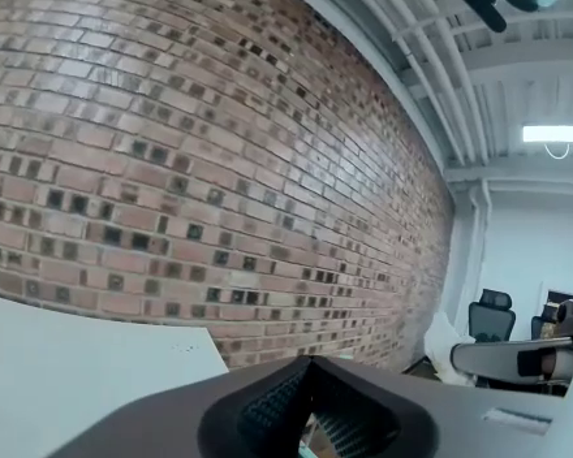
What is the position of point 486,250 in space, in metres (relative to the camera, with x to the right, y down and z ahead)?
(2.456, 0.168, 1.714)

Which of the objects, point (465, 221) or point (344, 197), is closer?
point (344, 197)

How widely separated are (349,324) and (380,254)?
46.9cm

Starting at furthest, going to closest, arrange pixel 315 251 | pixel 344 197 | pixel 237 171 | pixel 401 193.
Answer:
pixel 401 193
pixel 344 197
pixel 315 251
pixel 237 171

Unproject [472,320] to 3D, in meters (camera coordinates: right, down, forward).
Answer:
(1.671, 0.774, 1.186)

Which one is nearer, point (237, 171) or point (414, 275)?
point (237, 171)

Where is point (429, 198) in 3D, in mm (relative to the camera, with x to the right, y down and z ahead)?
(1335, -334, 1594)

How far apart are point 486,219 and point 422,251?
51.73 inches

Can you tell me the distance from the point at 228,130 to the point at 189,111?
134mm

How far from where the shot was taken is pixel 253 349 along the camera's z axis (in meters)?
0.648

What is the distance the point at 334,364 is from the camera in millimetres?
85

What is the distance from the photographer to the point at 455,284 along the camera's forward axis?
202.1cm

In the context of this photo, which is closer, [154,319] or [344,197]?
[154,319]

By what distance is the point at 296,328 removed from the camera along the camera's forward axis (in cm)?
75.7

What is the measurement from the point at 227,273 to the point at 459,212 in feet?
10.305

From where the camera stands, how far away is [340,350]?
0.923m

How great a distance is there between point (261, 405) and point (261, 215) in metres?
0.635

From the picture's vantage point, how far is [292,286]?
746mm

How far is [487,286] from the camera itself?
1.628 metres

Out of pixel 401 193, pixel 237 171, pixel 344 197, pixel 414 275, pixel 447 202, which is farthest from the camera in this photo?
pixel 447 202

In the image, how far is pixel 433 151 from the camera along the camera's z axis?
1672mm

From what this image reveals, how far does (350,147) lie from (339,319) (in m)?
0.879

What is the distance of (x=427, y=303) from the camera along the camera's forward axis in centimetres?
176.6
